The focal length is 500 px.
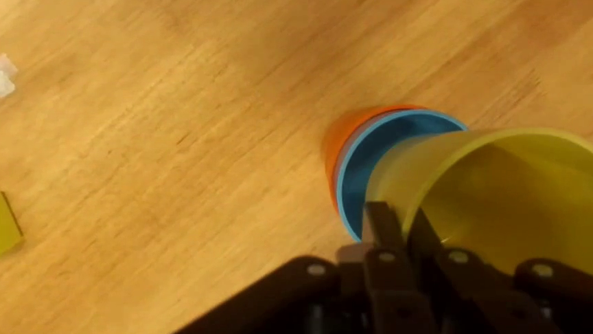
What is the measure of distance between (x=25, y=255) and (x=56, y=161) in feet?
0.227

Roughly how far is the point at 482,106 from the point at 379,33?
8.9 centimetres

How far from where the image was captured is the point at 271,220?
351mm

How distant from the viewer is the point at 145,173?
1.093 feet

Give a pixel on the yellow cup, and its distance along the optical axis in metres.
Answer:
[523, 202], 0.204 metres

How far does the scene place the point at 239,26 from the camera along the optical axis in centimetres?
31.9

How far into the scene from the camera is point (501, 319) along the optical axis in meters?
0.095

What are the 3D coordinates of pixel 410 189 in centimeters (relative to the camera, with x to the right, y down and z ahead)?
(3.6, 0.7, 15.8)

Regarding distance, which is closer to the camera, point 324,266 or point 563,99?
point 324,266

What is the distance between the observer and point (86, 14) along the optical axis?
1.008 feet

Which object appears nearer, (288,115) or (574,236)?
(574,236)

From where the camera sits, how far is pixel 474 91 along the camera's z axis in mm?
346

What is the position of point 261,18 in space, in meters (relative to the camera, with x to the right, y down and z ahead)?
(-0.022, -0.093, 0.320)

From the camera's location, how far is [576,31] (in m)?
0.345

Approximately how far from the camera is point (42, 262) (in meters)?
0.339

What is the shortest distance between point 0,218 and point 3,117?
6.3 centimetres

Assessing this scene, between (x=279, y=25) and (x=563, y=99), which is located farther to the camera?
(x=563, y=99)

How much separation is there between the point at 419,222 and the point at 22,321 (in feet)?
1.022
